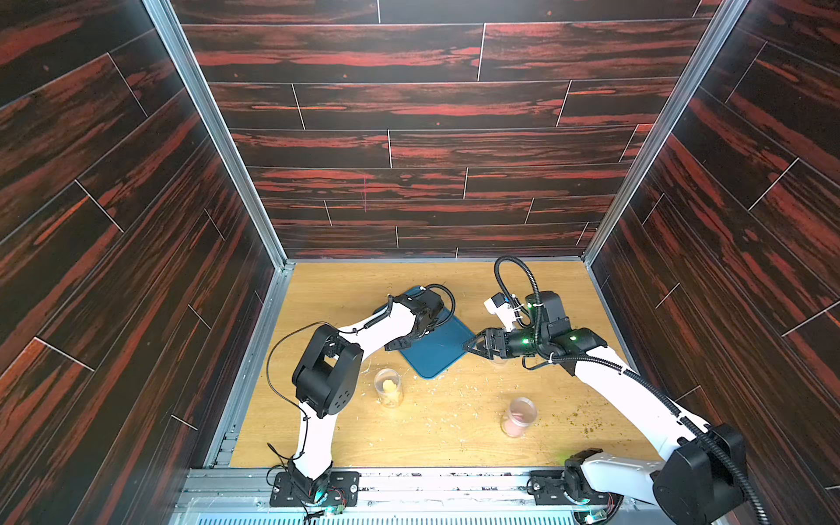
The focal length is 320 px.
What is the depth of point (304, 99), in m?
0.810
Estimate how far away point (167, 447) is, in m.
0.708
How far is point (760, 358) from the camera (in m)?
0.626
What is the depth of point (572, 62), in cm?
74.6
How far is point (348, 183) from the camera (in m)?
0.986
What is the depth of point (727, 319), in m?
0.689
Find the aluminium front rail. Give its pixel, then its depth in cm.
(391, 495), 75.1 cm
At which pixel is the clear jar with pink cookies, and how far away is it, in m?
(516, 422), 0.755 m
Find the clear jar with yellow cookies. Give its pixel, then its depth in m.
(388, 383), 0.864 m
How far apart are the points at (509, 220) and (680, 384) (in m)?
0.666
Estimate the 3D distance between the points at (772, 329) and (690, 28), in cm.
66.3
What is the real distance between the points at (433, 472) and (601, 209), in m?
0.972
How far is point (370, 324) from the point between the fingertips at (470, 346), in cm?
28.3
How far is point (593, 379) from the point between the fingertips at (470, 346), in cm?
28.8
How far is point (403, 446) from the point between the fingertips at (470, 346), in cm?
31.5
